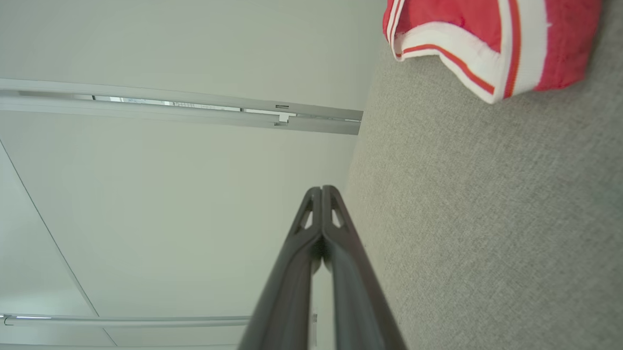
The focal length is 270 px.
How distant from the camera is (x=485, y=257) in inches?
6.29

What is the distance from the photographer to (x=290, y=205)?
2.683ft

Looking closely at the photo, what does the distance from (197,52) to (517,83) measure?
0.630 meters

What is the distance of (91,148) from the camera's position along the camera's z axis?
689mm

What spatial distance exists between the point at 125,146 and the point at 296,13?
21.70 inches

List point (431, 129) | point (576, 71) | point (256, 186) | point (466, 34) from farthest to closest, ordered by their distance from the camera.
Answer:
point (256, 186) → point (431, 129) → point (466, 34) → point (576, 71)

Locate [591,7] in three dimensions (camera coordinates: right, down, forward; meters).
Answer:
(0.115, -0.069, 0.099)

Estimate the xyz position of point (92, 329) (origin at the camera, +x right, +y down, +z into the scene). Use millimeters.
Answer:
(-937, 663, 1093)

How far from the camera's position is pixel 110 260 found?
891 millimetres

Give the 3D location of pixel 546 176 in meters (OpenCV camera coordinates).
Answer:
(0.117, 0.001, 0.126)

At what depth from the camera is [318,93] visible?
2.144ft

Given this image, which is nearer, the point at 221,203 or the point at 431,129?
the point at 431,129

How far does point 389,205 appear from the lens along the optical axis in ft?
0.917

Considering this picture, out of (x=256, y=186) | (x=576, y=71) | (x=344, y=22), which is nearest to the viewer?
(x=576, y=71)

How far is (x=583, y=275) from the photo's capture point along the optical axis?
4.32 inches

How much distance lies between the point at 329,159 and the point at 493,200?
59.8 centimetres

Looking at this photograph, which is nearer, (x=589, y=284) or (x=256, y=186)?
(x=589, y=284)

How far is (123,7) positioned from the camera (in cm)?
53.3

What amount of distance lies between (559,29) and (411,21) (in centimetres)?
12.2

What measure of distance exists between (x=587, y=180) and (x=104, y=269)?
1.213 metres

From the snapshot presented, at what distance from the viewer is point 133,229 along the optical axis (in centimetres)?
82.6

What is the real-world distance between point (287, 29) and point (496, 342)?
2.021ft

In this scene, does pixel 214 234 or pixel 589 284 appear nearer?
pixel 589 284
